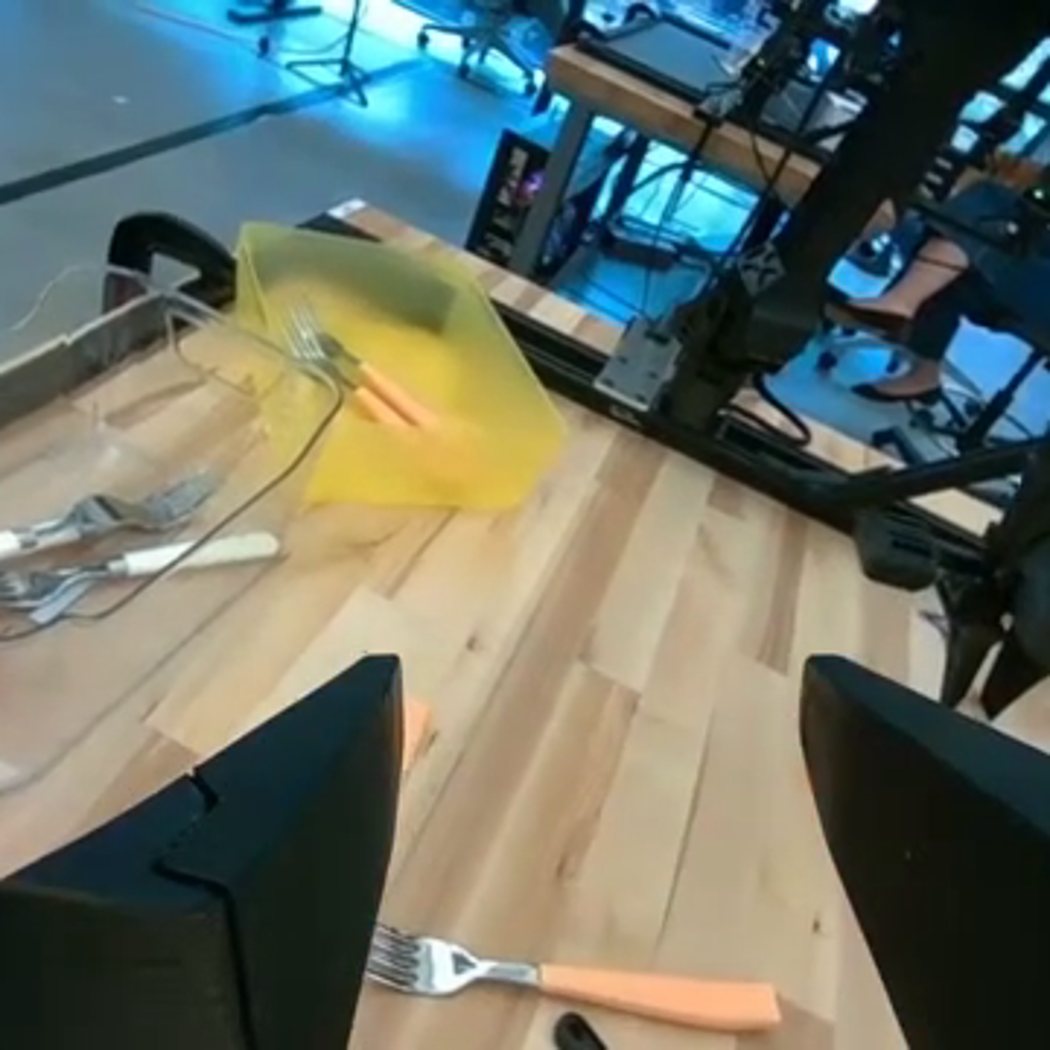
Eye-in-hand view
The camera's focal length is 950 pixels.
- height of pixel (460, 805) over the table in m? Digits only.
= 0.000
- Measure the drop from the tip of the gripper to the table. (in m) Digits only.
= 0.299
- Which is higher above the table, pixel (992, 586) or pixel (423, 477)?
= pixel (992, 586)
